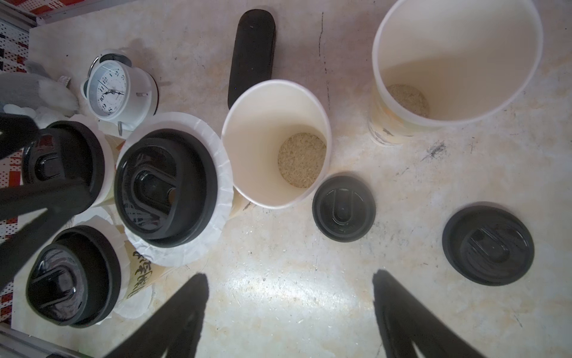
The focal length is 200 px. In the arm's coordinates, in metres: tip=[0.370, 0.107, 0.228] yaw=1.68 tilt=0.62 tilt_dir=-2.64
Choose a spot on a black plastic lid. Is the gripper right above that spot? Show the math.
Black plastic lid: at (64, 153)
Going straight down, the gripper lands at: (326, 230)
Error right in the image ~ -0.224 m
Error up in the image ~ 0.077 m
Image right, in the arm's axes = (cos(yaw), sin(yaw)) = (cos(1.68), sin(1.68)) = (-0.109, 0.994)
Image up, in the arm's axes = (-sin(yaw), cos(yaw)) = (-0.994, -0.109)
Move = error right * image right + error up * image up = -0.224 * (-0.109, 0.994) + 0.077 * (-0.994, -0.109) = (-0.052, -0.231) m
New position = tip + move = (0.370, 0.107) + (-0.052, -0.231) = (0.318, -0.124) m
Length of the move = sqrt((-0.052)**2 + (-0.231)**2) = 0.237 m
Lined up (within 0.02 m)? 0.237 >= 0.02, so no
